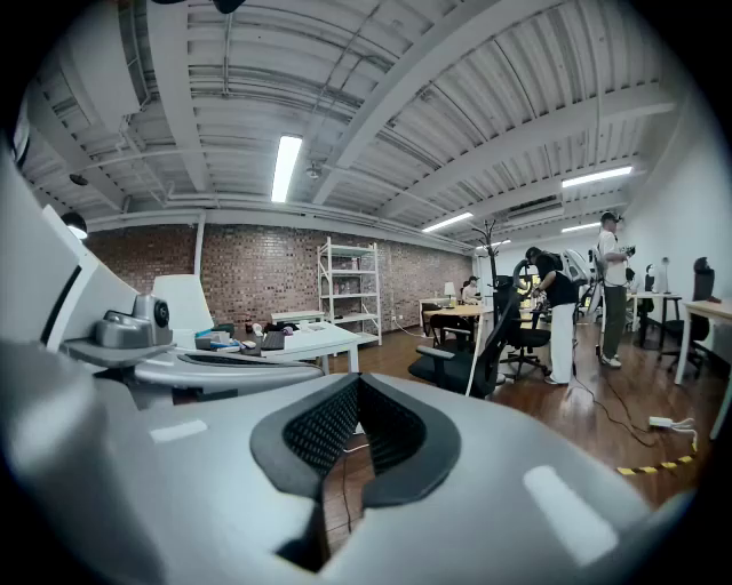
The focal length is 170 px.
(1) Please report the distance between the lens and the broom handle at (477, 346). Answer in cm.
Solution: Around 88.4 centimetres.
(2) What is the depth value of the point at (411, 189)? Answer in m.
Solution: About 2.905 metres from the camera.
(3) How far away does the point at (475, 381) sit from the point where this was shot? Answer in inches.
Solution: The depth is 32.1 inches.
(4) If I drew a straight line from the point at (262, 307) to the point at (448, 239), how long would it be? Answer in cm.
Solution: Roughly 523.3 centimetres.
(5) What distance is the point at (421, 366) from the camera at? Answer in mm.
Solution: Around 1101 millimetres.
